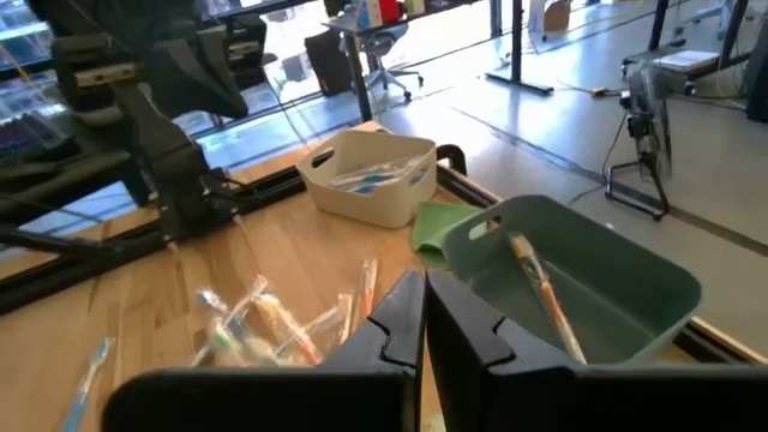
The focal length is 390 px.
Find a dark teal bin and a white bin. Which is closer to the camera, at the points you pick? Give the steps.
Dark teal bin: at (628, 294), depth ≈ 37.3 cm
White bin: at (364, 149), depth ≈ 67.1 cm
Compare the depths: 37.3 < 67.1
Closer to the camera: dark teal bin
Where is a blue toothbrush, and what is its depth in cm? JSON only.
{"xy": [76, 413], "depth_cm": 39.5}
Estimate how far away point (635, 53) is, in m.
3.269
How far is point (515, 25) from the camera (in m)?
2.987
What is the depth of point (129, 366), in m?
0.438
